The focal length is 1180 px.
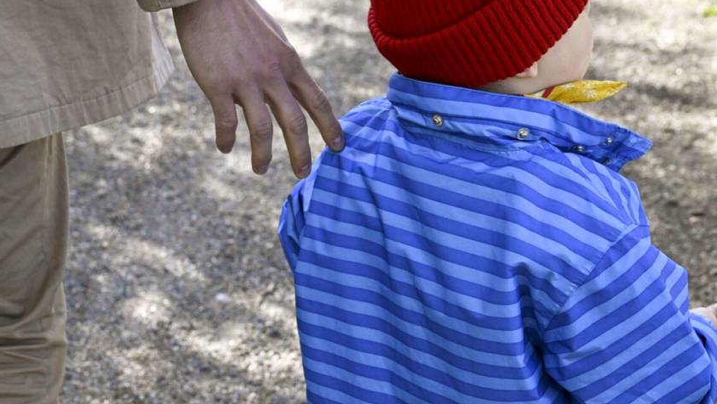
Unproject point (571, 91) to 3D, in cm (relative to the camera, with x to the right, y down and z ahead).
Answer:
(28, -14, 155)

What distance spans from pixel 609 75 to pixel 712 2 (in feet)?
2.27

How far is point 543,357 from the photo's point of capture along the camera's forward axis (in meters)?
1.51

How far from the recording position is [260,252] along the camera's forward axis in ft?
10.9

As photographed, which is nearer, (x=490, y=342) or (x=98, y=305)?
(x=490, y=342)

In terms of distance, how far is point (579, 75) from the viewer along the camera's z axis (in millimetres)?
1575

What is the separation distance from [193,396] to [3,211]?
1.23 meters

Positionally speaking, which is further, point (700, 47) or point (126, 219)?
point (700, 47)

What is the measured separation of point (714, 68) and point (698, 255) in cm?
109

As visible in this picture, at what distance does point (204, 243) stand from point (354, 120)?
5.76 ft

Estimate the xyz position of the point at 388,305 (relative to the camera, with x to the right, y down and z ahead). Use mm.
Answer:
(39, 139, 1590)

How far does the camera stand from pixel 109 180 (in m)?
3.65

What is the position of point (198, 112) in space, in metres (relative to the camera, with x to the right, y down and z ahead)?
(-0.55, -0.30, 4.00)

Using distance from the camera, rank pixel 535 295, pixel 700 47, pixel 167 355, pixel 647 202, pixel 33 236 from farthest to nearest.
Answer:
pixel 700 47, pixel 647 202, pixel 167 355, pixel 33 236, pixel 535 295

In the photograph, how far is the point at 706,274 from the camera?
3.17m

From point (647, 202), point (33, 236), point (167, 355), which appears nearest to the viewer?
point (33, 236)

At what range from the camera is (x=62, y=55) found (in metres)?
1.66

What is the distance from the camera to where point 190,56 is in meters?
1.56

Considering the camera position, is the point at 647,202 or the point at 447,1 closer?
the point at 447,1

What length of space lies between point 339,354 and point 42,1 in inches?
25.2

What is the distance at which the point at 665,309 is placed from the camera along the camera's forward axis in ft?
4.71

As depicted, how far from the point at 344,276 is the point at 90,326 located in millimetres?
1609

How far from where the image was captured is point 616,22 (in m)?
4.44
